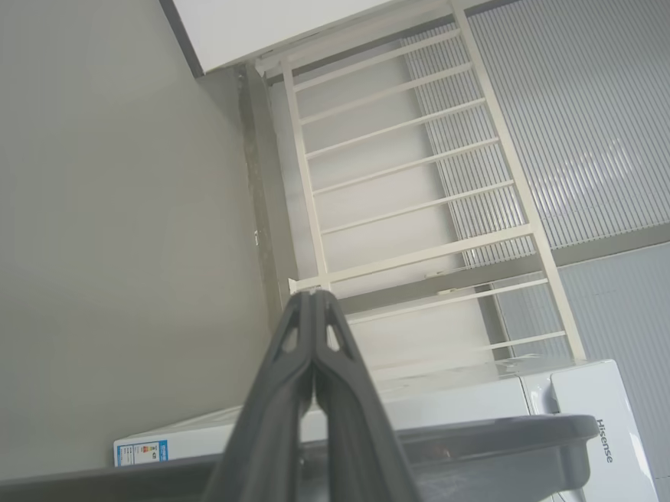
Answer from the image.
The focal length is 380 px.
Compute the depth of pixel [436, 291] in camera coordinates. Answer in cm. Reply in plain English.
The distance from the camera to pixel [436, 291] is 118.4cm.

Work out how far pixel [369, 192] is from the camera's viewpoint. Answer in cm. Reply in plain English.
Pixel [369, 192] appears at a camera distance of 128.8cm.

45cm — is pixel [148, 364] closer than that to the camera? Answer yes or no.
no

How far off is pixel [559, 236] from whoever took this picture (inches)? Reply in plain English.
In this image, the depth of pixel [559, 236] is roughly 45.9in.

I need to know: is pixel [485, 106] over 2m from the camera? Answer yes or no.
no

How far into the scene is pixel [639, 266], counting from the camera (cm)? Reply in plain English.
The distance between the lens and pixel [639, 266] is 110.5cm.

